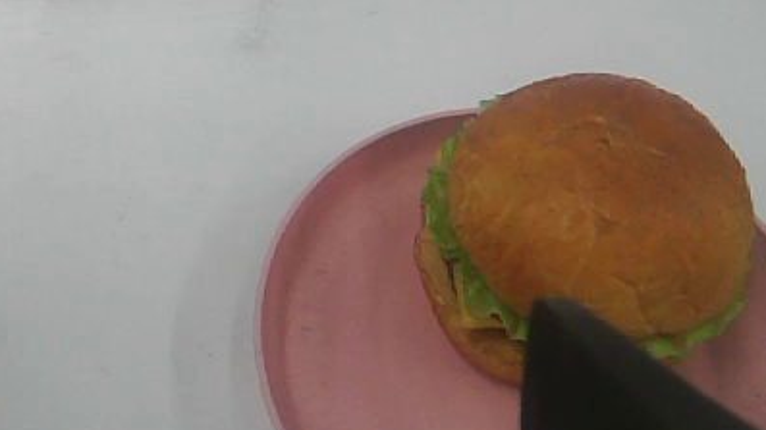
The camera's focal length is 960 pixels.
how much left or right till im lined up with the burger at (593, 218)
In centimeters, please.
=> Right 11.0 centimeters
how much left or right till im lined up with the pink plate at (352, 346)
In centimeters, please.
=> Right 4.2 centimeters
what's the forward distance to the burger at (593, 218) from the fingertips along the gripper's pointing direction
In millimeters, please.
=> Approx. 169 millimeters
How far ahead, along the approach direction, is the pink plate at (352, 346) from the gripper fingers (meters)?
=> Approx. 0.217 meters
